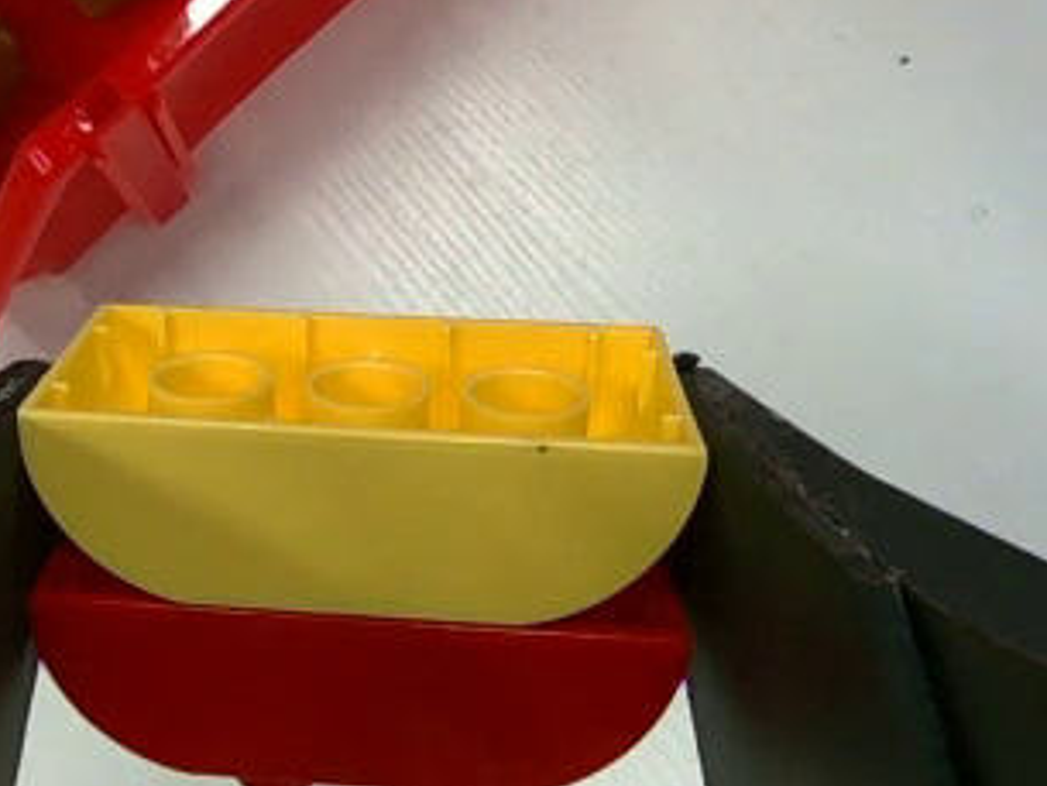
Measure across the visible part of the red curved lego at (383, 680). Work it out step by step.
Real span ≈ 5.9 cm
Endpoints: (50, 669), (675, 690)
Apparent span = √((675 − 50)² + (690 − 669)²) = 625 px
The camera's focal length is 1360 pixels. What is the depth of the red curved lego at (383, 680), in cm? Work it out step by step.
Distance from the camera = focal length × real span / apparent span = 1360 × 5.9 / 625 = 12.8 cm
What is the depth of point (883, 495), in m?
0.101
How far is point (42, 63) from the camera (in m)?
0.332
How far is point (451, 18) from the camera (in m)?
0.338
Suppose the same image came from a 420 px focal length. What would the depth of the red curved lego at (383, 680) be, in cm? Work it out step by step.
Distance from the camera = focal length × real span / apparent span = 420 × 5.9 / 625 = 4.0 cm
